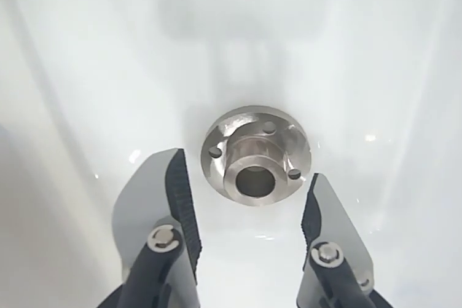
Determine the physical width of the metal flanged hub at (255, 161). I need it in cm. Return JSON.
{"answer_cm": 5.3}
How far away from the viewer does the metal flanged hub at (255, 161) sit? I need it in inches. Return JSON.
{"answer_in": 5.1}
